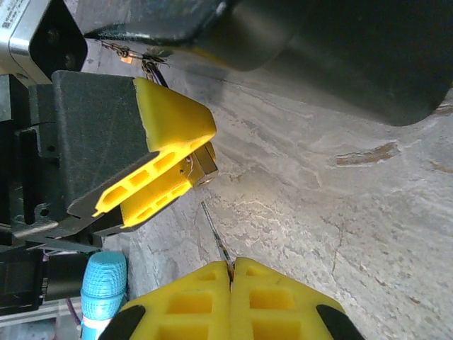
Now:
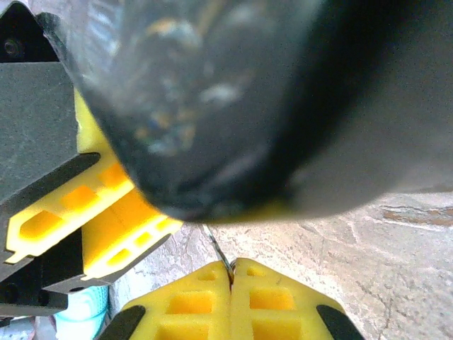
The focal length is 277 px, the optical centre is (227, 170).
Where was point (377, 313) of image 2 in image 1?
[334, 236]
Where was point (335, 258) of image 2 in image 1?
[306, 202]
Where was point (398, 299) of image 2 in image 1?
[347, 222]
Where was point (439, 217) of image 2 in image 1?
[371, 156]
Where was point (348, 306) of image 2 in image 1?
[315, 237]
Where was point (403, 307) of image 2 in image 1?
[350, 227]
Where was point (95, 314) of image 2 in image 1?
[115, 294]
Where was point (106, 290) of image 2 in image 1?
[125, 274]
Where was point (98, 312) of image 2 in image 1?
[118, 292]
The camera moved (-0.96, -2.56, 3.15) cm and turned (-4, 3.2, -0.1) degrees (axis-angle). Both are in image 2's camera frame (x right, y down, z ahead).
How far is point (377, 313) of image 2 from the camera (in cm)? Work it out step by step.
Same point in image 1: (334, 236)
Lens distortion: small
Without the rotation = (334, 236) rotated by (4, -3.2, 0.1) degrees = (315, 215)
Shift in y = 215 - 313 = -98 px
Pixels from centre = 215 - 170 = 45 px
Depth = (focal length · move down - pixels from centre · move ahead) / shift = (277 · (-2.56) - 45 · 3.15) / (-98) = (-709.12 - 141.75) / (-98) = -850.87 / (-98) = 8.7 cm
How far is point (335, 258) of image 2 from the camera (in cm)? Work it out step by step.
Same point in image 1: (306, 202)
Lens distortion: small
Without the rotation = (306, 202) rotated by (4, -3.2, 0.1) degrees = (289, 182)
Shift in y = 182 - 258 = -76 px
Pixels from centre = 182 - 170 = 12 px
Depth = (focal length · move down - pixels from centre · move ahead) / shift = (277 · (-2.56) - 12 · 3.15) / (-76) = (-709.12 - 37.8) / (-76) = -746.92 / (-76) = 9.8 cm
